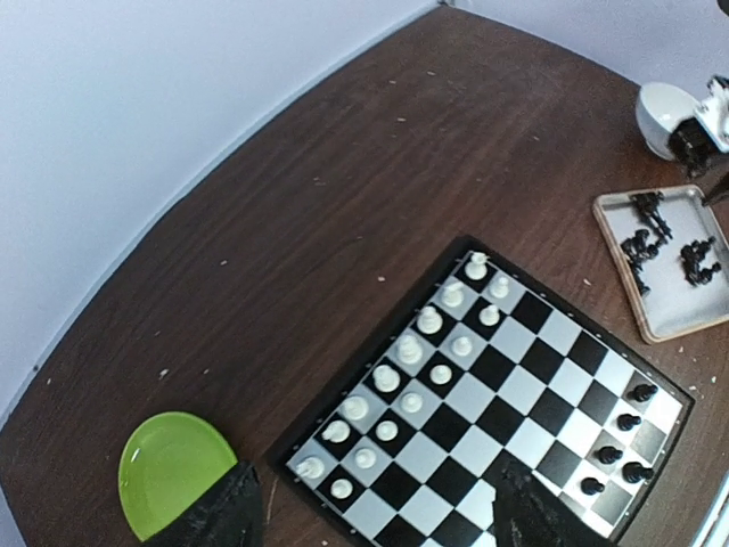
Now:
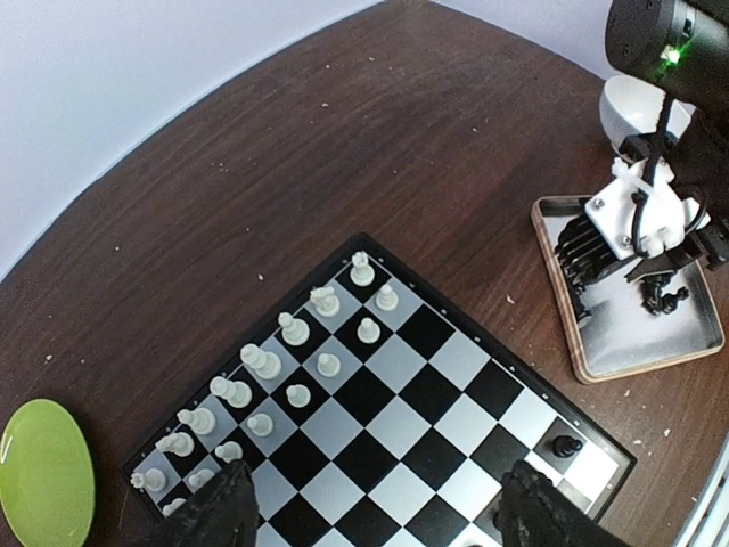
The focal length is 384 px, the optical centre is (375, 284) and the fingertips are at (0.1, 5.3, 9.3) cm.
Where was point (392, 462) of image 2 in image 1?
[520, 418]
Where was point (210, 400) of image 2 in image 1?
[359, 389]
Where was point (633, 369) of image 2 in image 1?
[685, 330]
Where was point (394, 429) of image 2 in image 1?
[519, 391]
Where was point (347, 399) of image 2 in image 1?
[480, 372]
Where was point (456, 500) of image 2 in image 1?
[571, 443]
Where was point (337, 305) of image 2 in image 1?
[461, 297]
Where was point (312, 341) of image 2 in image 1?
[444, 328]
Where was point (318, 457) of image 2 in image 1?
[461, 423]
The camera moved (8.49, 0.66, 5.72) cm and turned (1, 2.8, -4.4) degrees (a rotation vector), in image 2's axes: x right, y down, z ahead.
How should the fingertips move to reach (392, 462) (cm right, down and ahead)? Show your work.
Match in image 1: (520, 418)
Lens distortion: too large to triangulate
Estimated depth ≈ 23.2 cm
Right of the camera ≈ 1.1 cm
Down from the camera ≈ 11.6 cm
Offset = (right, down, depth) − fingertips = (1.1, 11.6, 23.2) − (0.1, 5.3, 9.3) = (1.0, 6.3, 13.9) cm
Between the fingers? no
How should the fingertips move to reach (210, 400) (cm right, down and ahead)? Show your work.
Match in image 1: (359, 389)
Lens distortion: too large to triangulate
Estimated depth ≈ 25.5 cm
Right of the camera ≈ -12.1 cm
Down from the camera ≈ 8.5 cm
Offset = (right, down, depth) − fingertips = (-12.1, 8.5, 25.5) − (0.1, 5.3, 9.3) = (-12.2, 3.2, 16.2) cm
Between the fingers? no
